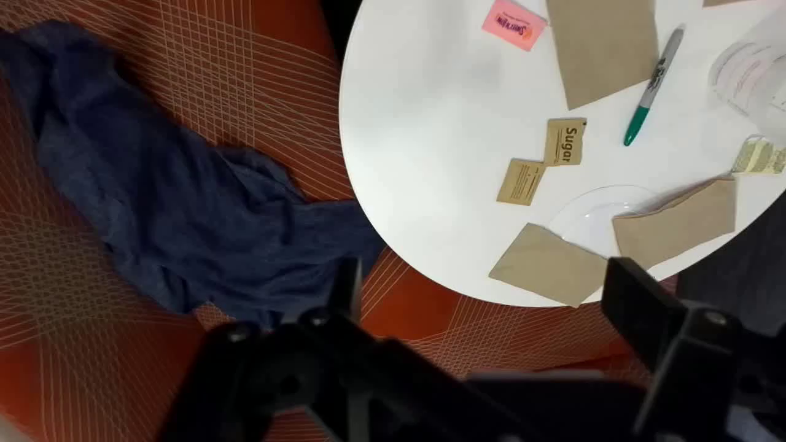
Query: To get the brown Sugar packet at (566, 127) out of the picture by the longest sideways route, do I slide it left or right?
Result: left
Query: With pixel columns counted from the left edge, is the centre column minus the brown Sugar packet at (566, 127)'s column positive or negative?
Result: negative
